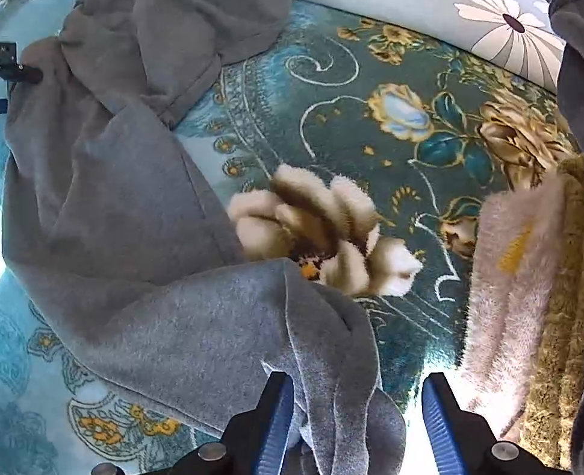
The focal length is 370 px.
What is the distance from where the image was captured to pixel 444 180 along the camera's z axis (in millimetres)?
327

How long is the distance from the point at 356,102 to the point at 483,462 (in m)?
0.357

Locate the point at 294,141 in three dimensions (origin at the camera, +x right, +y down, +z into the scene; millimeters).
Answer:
(0, -87, 332)

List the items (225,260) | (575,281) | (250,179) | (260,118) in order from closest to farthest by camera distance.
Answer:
(575,281)
(225,260)
(250,179)
(260,118)

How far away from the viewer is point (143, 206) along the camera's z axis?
0.914 feet

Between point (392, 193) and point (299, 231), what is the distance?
3.59 inches

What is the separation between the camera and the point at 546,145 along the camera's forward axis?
37.7 cm

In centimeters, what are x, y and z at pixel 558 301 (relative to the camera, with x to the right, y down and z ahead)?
(14.1, 3.0, 15.8)

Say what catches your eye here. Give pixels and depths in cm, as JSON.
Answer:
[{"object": "floral blanket", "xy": [375, 127], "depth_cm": 34.9}]

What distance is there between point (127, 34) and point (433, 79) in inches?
14.41

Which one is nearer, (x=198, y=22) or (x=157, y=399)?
(x=157, y=399)

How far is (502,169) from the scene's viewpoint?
34.5cm

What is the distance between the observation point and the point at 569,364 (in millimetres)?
134

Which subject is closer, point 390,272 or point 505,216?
point 505,216

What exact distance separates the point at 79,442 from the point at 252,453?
23.1 cm

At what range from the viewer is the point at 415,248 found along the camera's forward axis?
0.294 m

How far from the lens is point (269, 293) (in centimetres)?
21.6

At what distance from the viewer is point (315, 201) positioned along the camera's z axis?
0.305m
